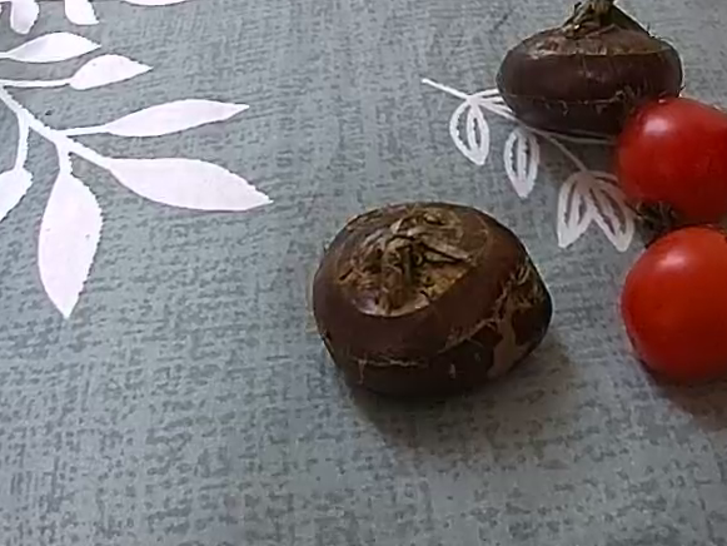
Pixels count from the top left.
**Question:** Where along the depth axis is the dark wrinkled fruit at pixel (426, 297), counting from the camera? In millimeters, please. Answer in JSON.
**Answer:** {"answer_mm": 124}

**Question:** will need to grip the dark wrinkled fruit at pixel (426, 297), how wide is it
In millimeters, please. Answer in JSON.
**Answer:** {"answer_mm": 41}

